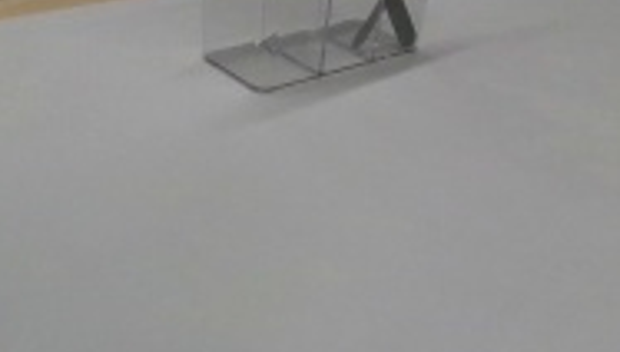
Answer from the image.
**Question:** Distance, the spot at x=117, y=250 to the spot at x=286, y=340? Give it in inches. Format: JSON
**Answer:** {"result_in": 2.9}

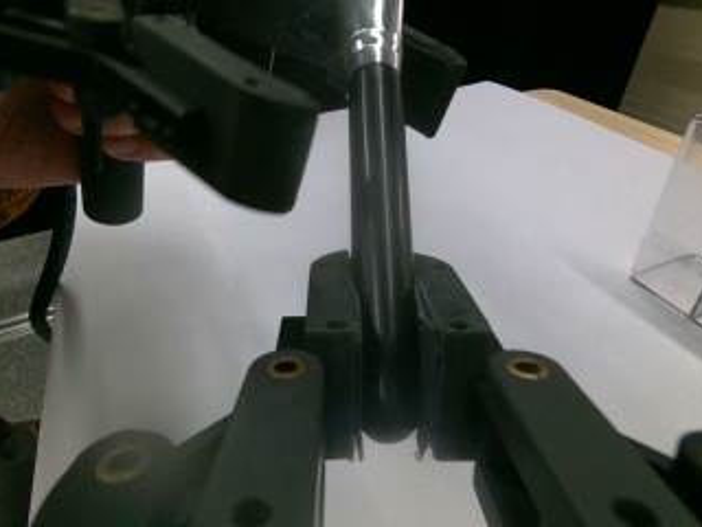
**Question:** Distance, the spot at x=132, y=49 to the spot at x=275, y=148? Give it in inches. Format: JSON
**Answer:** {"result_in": 1.3}

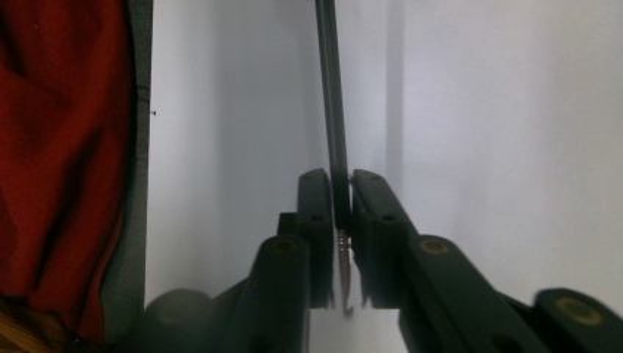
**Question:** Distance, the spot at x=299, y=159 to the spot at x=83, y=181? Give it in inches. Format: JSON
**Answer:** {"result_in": 5.9}

